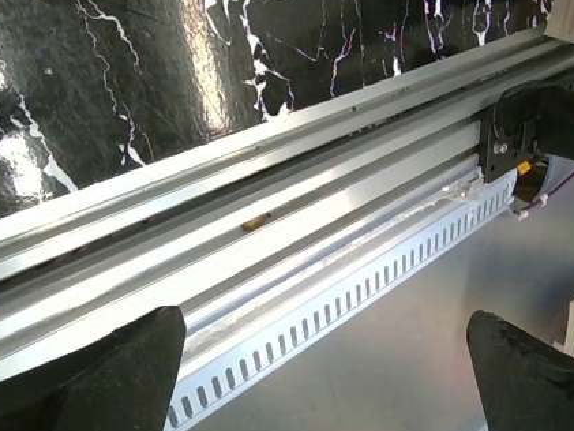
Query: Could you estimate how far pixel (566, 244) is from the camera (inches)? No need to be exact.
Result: 27
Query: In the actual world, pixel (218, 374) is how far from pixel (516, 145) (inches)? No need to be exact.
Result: 13
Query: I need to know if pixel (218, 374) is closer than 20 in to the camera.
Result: yes
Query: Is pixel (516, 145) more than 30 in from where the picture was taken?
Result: no
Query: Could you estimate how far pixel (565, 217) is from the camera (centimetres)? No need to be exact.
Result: 64
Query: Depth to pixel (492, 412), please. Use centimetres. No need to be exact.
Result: 12
